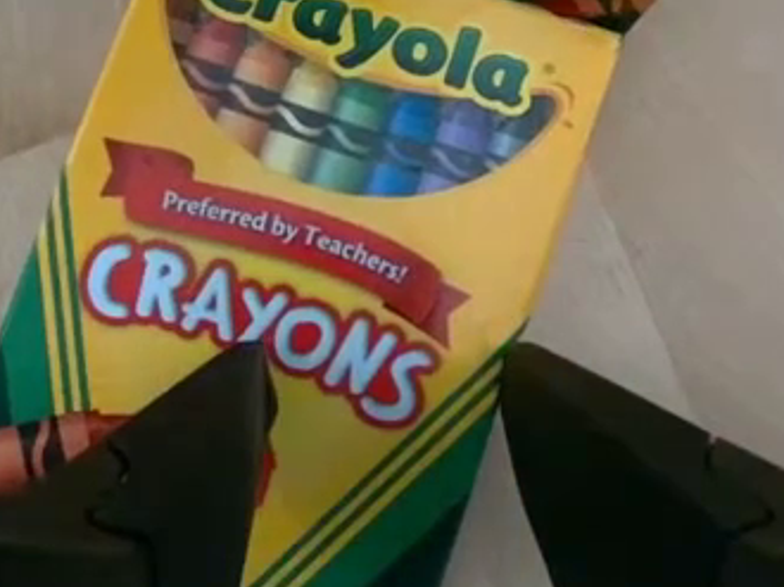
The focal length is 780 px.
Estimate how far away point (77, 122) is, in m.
0.11
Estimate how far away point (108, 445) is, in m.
0.07
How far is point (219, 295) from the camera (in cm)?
10.2
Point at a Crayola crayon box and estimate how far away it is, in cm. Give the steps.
Location: (317, 186)
Edge pixels: (67, 166), (521, 329)
Size in pixels = sqrt((521 - 67)**2 + (329 - 166)**2) = 482 px
Real size ~ 6.5 cm
Distance from the camera = focal length * real size / size in pixels = 780 * 6.5 / 482 = 10.5 cm
